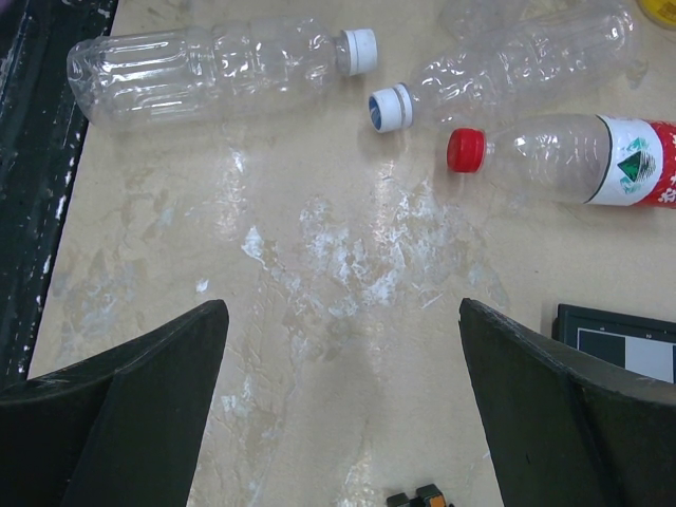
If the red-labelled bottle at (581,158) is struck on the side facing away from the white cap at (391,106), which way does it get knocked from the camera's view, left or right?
Left.

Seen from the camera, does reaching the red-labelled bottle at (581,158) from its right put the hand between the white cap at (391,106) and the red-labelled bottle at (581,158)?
No.

